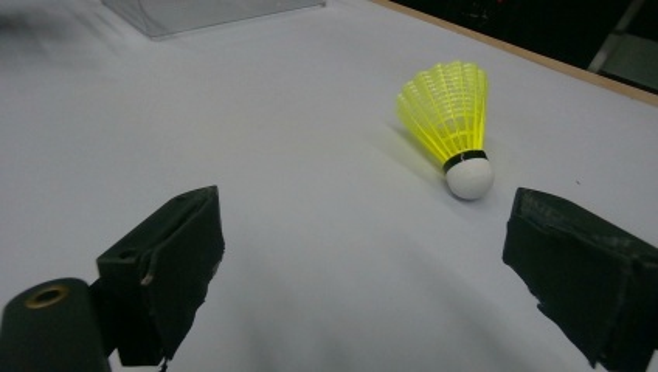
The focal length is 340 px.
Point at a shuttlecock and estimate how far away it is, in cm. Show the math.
Position in the image: (441, 98)
Opposite edges: (440, 63), (447, 182)
Apparent size = √((447 − 440)² + (182 − 63)²) = 119 px
Physical size ≈ 7.6 cm
Depth = focal length × physical size ÷ apparent size = 340 × 7.6 ÷ 119 = 21.7 cm
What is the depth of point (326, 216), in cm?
19.5
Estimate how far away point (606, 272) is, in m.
0.061
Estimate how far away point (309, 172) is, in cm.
22.0
